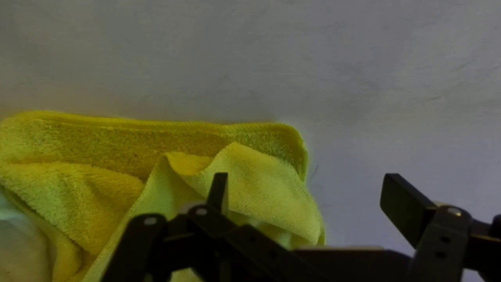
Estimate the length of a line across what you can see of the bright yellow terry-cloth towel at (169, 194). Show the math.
Physical size ≈ 23.1 cm
Edges: (8, 197), (309, 193)
Size in the image = √((309 − 8)² + (197 − 193)²) = 301 px
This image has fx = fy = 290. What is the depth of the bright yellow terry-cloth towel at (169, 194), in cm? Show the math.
Depth = focal length × physical size / size in the image = 290 × 23.1 / 301 = 22.3 cm
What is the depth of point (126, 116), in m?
0.209
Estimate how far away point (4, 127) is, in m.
0.205
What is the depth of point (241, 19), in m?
0.184
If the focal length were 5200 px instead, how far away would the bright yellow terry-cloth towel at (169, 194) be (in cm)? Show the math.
Depth = focal length × physical size / size in the image = 5200 × 23.1 / 301 = 399.1 cm
